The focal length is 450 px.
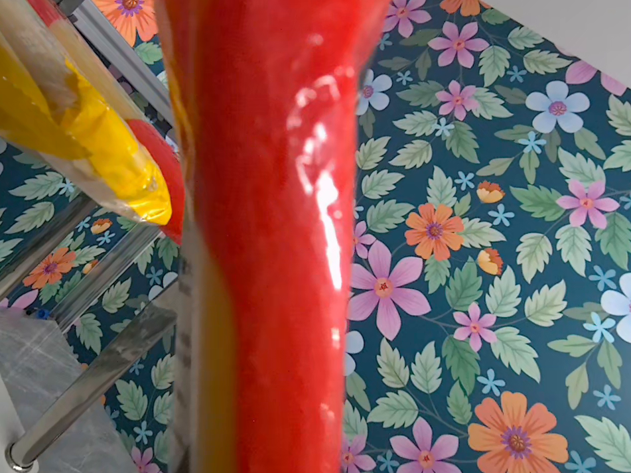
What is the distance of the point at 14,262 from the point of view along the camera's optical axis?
1.509 ft

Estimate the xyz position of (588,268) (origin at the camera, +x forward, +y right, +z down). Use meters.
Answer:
(0.695, 0.386, 0.039)

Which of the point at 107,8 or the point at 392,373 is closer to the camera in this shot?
the point at 107,8

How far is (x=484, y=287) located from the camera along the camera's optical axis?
71.4 cm

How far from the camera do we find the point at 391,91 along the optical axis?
80.5cm

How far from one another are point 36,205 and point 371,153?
54.2cm

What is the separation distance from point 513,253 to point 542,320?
9.5 centimetres

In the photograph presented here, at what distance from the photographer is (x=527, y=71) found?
771 mm

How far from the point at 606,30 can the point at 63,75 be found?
92.6cm

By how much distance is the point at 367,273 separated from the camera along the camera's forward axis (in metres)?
0.748

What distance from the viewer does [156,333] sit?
42.1cm

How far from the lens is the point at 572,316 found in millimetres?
687

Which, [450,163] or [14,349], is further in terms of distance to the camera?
[450,163]

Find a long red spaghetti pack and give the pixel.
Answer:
(267,142)

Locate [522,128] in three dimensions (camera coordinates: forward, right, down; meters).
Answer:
(0.752, 0.329, -0.167)

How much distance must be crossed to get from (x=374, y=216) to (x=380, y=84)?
0.234 metres

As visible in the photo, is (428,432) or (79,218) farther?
(428,432)

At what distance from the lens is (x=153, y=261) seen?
81.6 cm
